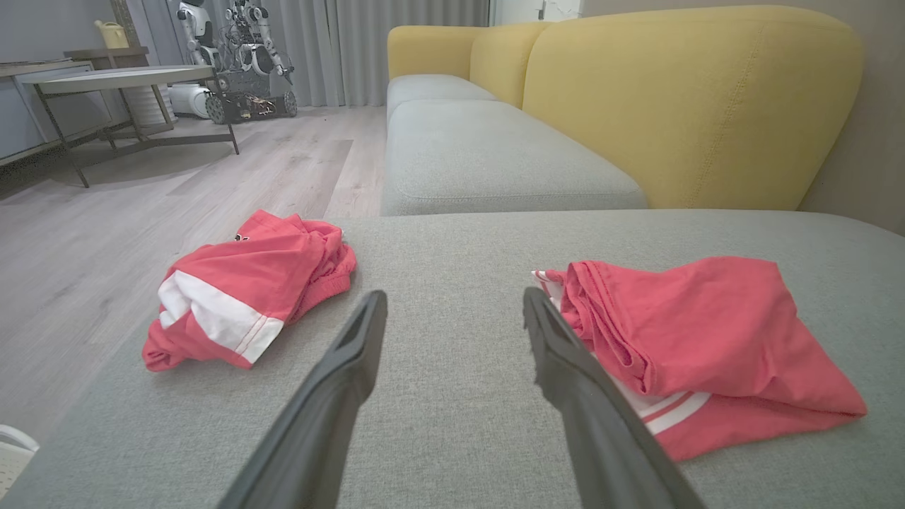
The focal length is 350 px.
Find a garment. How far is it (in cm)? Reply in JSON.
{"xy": [243, 287], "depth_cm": 26.9}
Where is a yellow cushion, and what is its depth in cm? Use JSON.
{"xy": [500, 48], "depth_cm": 183.6}
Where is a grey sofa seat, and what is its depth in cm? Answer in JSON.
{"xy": [457, 446], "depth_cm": 22.0}
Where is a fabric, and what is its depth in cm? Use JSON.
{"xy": [702, 94], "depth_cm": 63.8}
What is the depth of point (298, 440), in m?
0.061
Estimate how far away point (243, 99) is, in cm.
272.9
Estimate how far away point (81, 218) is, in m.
1.297
